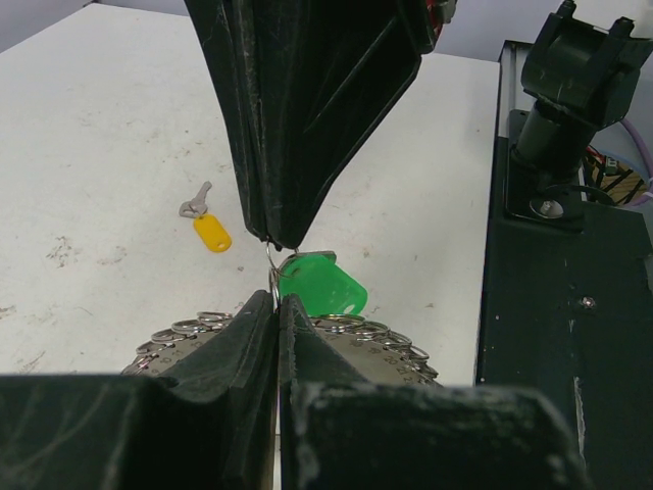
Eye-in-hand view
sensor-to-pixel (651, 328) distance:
35.1 centimetres.
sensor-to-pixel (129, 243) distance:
37.9 centimetres.
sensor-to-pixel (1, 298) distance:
33.1 centimetres.
